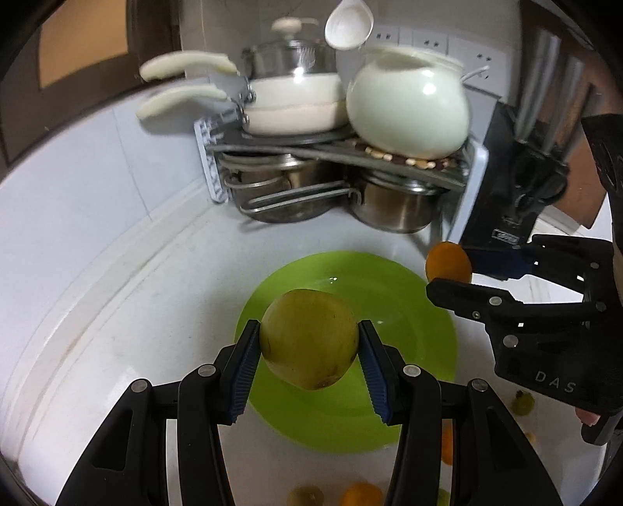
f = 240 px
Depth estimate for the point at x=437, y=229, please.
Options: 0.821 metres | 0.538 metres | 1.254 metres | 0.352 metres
0.352 metres
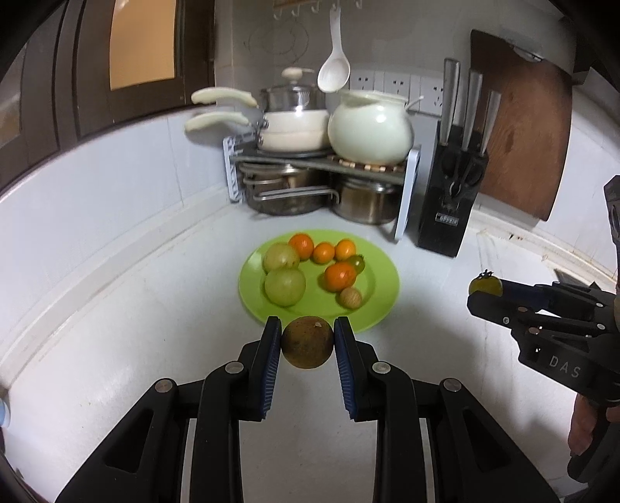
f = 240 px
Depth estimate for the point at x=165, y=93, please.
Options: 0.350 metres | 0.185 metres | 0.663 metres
0.350 metres
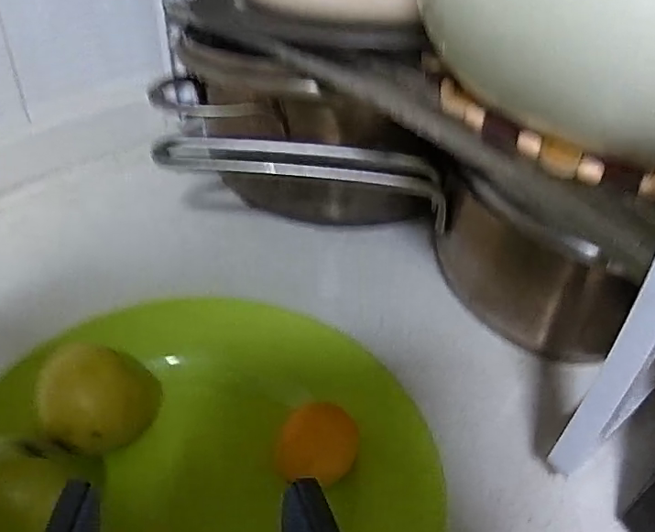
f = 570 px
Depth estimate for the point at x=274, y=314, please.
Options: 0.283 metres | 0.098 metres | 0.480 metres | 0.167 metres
0.283 metres
